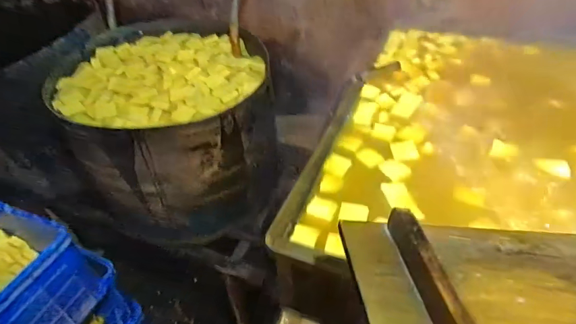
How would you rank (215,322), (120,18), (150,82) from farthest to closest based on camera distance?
(120,18)
(215,322)
(150,82)

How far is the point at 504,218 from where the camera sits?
72.6 cm

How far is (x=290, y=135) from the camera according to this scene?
4.753 feet

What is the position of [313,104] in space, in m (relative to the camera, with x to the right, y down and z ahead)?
(0.113, -0.254, 1.718)

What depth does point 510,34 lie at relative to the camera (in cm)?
130.4

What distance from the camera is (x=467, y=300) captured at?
1.349 feet

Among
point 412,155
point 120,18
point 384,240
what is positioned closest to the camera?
point 384,240

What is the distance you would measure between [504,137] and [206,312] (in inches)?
47.45

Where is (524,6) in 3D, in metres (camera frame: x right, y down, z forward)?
(0.762, -0.501, 1.241)

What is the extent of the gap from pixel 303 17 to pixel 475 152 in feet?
3.152

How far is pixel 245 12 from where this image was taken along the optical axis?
156.8cm

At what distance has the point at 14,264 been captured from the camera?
1.150 meters

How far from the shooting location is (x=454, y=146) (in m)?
0.884

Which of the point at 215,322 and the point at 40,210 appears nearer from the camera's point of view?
the point at 40,210

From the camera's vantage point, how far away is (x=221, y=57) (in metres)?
1.131

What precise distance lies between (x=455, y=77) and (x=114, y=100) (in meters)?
0.943

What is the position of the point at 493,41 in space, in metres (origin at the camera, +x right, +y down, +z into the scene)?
(0.693, -0.406, 1.298)

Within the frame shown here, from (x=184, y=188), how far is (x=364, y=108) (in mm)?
511

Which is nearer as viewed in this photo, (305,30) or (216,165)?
(216,165)

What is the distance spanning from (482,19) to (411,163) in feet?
2.533

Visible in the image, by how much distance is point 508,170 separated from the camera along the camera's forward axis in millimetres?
807

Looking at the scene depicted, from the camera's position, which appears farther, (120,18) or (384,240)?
(120,18)

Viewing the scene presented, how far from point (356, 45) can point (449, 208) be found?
96.1cm
